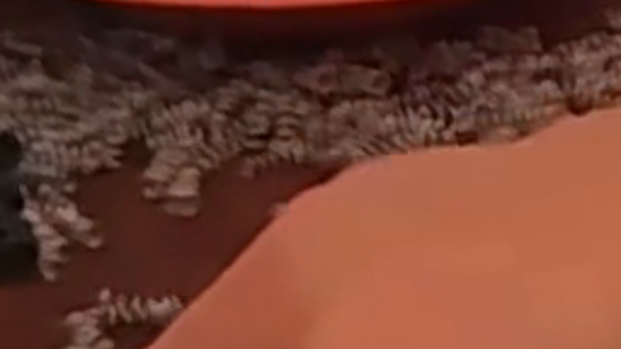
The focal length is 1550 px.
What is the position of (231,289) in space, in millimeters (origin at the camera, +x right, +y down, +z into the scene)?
(-8, 12, 168)

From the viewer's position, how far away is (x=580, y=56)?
0.351m

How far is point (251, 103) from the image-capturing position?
342 millimetres

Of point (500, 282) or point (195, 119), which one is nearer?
point (500, 282)

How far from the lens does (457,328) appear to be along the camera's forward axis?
0.479 ft

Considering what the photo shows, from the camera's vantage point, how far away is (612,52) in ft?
1.153

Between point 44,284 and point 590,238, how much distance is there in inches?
6.74

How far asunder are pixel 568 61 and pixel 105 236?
0.111m

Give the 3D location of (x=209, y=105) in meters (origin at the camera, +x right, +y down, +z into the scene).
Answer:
(-0.022, -0.015, 0.342)

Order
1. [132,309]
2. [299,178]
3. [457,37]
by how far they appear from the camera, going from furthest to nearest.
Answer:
[457,37]
[299,178]
[132,309]

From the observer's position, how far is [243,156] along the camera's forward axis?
0.333 metres

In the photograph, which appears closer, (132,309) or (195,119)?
(132,309)

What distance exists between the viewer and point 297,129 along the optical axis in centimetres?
33.7

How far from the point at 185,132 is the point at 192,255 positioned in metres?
0.037

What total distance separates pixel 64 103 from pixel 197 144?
0.129ft

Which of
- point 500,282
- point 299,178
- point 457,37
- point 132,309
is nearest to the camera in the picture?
point 500,282

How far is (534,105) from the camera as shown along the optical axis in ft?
1.100

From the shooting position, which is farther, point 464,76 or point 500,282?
point 464,76

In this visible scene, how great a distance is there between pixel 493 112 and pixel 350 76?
0.034 meters

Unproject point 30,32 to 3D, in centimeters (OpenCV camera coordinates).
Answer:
(-7.1, -3.6, 39.9)

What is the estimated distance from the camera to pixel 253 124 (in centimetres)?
33.8

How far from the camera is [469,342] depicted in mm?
145
